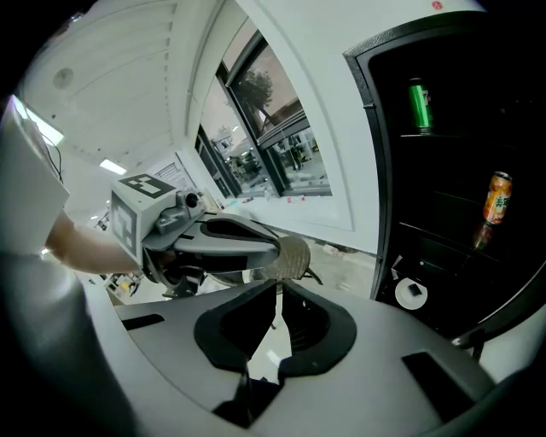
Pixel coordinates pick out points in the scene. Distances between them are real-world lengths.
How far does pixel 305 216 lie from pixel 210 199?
3.519m

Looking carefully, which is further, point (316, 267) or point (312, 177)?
point (312, 177)

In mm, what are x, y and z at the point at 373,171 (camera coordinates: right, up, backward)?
(426, 215, -490)

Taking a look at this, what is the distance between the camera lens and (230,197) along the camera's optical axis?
10.245ft

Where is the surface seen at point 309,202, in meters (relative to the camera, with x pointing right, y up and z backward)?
(0.280, 0.147, -1.174)

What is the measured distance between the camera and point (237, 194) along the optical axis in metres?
2.817

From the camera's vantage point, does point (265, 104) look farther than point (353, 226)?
Yes

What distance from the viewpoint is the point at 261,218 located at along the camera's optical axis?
175.4 cm

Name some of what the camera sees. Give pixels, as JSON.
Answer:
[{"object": "plate", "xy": [412, 294]}]

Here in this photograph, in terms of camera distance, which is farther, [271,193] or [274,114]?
[271,193]

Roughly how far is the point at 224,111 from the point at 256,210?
1.357 metres

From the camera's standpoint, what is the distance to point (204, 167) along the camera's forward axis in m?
3.028

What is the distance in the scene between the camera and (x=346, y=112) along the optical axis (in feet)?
1.337

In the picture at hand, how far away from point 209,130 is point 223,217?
8.130ft

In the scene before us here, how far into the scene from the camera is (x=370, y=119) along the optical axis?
16.7 cm

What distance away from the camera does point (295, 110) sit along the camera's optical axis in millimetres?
817

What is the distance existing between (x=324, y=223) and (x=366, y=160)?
0.572m

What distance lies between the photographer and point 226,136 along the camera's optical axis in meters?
1.617
